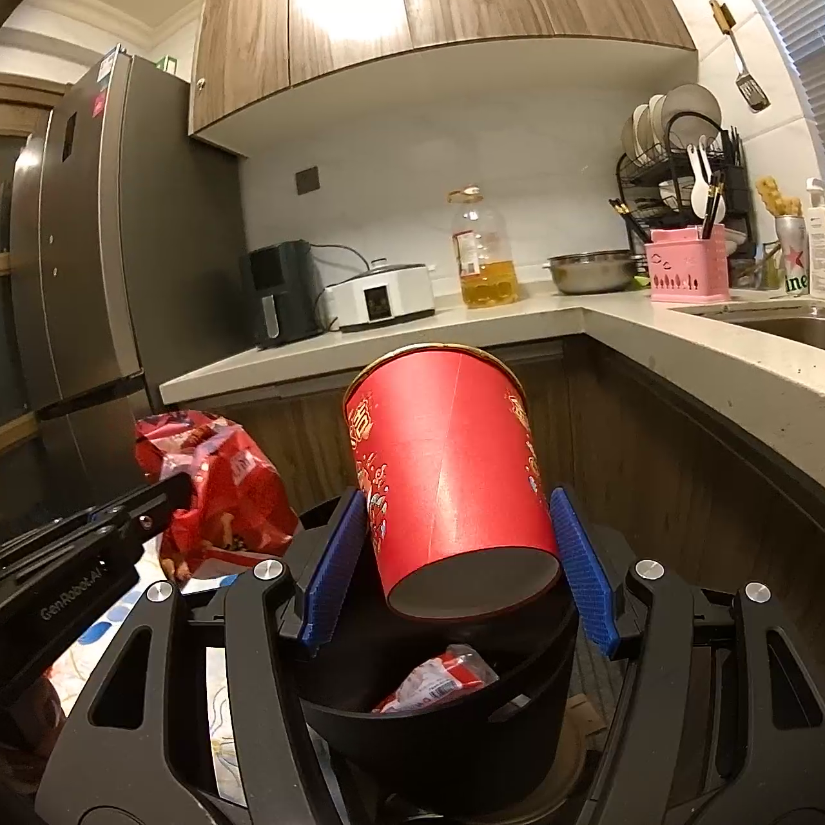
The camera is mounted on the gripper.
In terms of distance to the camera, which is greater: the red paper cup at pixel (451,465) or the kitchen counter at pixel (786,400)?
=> The kitchen counter
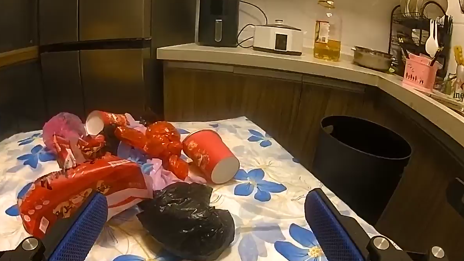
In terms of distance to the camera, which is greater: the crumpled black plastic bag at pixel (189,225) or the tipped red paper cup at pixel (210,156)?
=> The tipped red paper cup
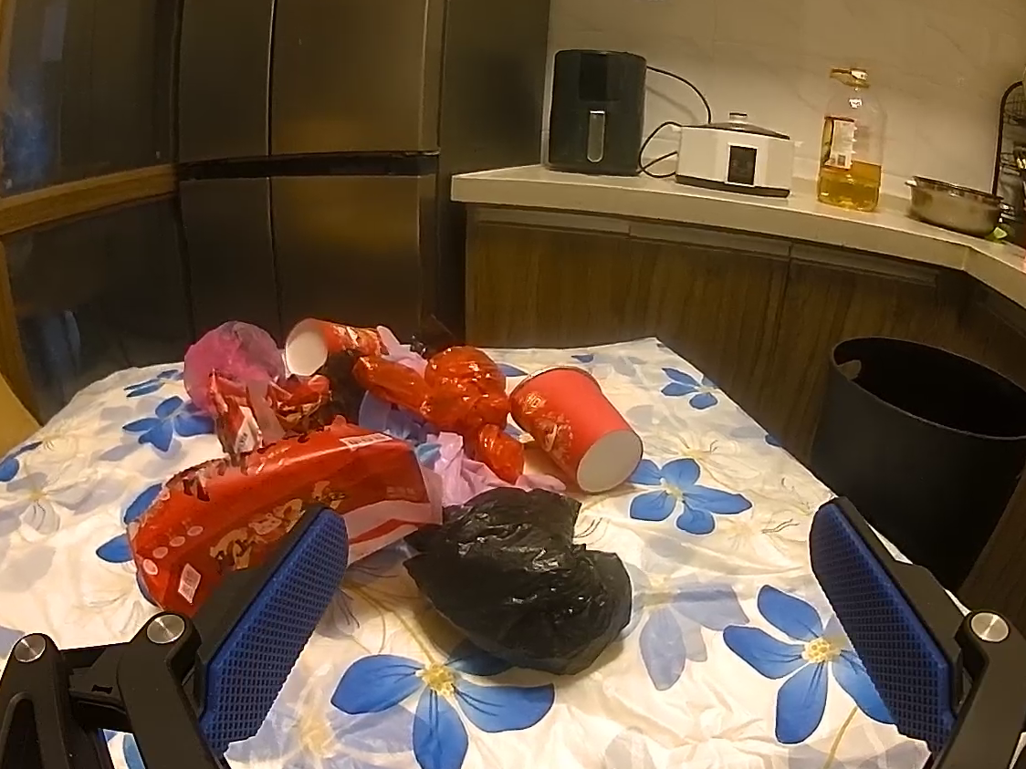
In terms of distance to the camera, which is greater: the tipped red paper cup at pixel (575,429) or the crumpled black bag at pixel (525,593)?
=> The tipped red paper cup
